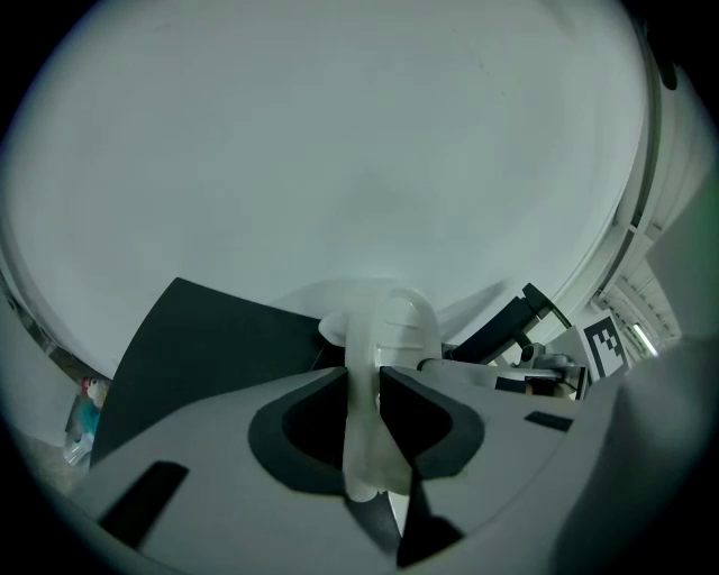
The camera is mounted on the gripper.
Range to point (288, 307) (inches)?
6.2 inches
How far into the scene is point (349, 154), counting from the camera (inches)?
3.6 inches
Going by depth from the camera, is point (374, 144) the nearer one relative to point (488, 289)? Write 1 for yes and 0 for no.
1
